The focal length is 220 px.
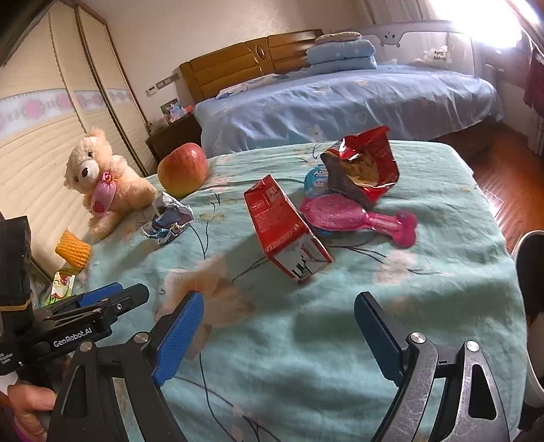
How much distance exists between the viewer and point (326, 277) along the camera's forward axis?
15.8cm

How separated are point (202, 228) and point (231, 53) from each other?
2.47m

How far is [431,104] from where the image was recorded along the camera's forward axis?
20.75 inches

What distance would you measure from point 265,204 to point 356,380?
0.14m

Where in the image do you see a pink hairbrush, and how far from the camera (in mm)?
(357,218), 174 mm

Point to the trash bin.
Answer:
(536, 310)

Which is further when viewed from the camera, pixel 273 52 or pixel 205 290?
pixel 273 52

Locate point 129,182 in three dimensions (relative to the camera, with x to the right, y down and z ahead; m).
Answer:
(-0.298, -0.085, 0.383)

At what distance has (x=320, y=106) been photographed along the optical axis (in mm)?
476

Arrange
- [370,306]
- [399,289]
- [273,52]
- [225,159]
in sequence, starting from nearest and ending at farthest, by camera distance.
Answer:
[370,306], [399,289], [225,159], [273,52]

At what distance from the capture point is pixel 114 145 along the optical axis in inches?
47.49

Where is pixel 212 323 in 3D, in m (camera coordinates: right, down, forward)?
(-0.049, 0.082, 0.157)

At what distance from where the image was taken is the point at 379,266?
0.15 meters

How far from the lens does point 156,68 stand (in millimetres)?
1693

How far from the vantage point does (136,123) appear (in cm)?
172.5

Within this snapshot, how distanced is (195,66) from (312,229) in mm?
2486

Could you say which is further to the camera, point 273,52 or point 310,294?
point 273,52

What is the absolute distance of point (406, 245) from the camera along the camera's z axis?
0.15m

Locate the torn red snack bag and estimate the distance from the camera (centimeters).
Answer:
[361,168], 19.3 centimeters

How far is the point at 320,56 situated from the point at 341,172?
1.66m
